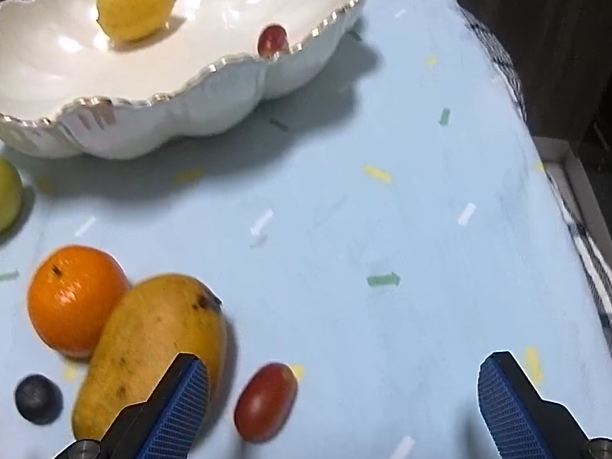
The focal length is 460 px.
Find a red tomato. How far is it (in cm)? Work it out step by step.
Position in the image: (265, 401)
Edges: (242, 391), (289, 415)
Span in pixels = √((289 − 242)² + (415 − 391)²) = 53 px
Real span ≈ 1.9 cm
Depth = focal length × real span ÷ span in pixels = 460 × 1.9 ÷ 53 = 16.5 cm
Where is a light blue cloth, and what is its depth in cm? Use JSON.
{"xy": [336, 209], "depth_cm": 21.5}
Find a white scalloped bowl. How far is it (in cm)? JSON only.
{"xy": [77, 113], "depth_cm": 16.2}
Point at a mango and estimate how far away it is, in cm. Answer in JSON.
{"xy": [151, 349], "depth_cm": 13.8}
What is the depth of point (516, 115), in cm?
24.5
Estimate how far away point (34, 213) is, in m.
0.21
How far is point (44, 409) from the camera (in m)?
0.14
